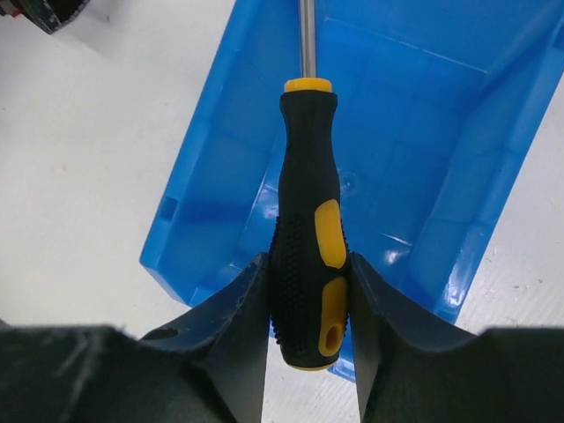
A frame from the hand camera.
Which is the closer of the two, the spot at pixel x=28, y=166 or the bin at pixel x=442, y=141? bin at pixel x=442, y=141
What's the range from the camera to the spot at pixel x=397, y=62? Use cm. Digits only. 26.8
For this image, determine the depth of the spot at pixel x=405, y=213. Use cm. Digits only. 26.8
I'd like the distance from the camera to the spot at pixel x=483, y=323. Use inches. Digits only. 10.2
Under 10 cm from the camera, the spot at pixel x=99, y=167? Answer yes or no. no
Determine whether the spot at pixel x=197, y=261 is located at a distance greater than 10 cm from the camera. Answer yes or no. yes
